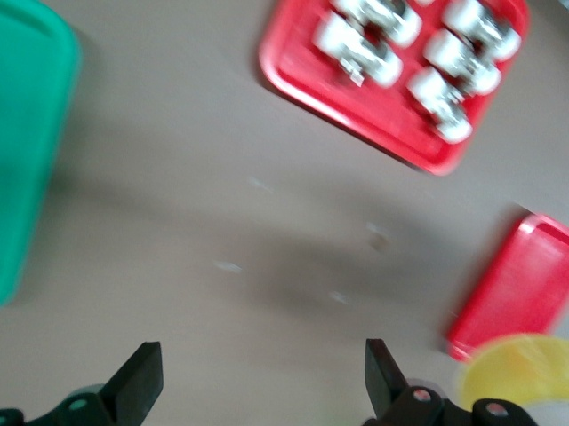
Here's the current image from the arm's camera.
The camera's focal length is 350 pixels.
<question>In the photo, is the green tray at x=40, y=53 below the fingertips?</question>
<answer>No.</answer>
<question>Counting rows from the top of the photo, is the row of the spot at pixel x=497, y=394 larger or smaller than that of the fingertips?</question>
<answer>Larger.</answer>
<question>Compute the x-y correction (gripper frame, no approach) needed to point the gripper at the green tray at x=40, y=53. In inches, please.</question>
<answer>left by 9.4, up by 8.3</answer>
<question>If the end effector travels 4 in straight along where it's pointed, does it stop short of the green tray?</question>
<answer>Yes.</answer>
